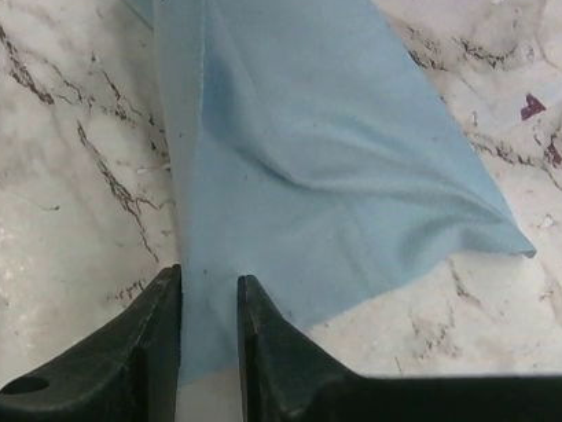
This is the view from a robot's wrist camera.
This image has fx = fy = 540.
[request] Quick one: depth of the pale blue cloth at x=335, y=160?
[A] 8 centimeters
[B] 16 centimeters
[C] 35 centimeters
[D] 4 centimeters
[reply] [B] 16 centimeters
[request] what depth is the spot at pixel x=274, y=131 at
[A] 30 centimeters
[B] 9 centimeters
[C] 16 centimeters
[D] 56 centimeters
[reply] [C] 16 centimeters
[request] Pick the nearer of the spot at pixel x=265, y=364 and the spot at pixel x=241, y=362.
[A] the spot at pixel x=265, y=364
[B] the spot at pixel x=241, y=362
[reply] [A] the spot at pixel x=265, y=364
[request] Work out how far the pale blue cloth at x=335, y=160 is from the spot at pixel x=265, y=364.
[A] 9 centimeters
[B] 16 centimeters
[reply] [A] 9 centimeters
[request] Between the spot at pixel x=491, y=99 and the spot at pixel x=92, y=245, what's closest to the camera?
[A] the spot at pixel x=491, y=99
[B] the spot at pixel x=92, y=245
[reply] [B] the spot at pixel x=92, y=245
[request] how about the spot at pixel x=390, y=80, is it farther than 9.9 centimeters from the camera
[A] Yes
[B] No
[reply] [A] Yes
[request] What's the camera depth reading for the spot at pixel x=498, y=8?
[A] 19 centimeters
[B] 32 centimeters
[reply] [A] 19 centimeters
